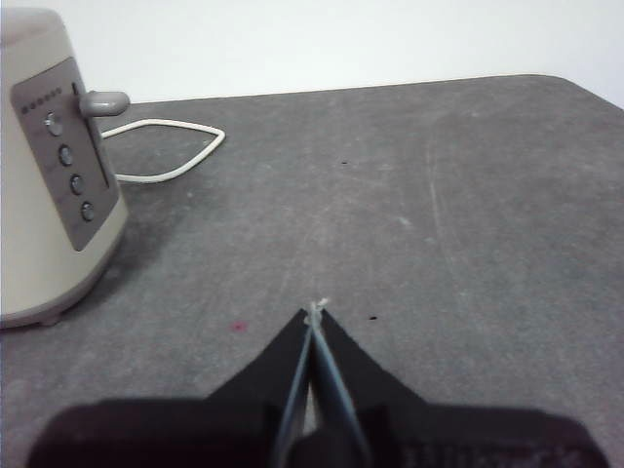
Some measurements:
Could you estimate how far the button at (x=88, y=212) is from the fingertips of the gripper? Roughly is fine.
about 24 cm
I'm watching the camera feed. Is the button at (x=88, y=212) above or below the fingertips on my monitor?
above
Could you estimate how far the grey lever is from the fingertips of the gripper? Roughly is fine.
about 25 cm
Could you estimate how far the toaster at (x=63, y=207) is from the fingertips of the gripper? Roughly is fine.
about 22 cm
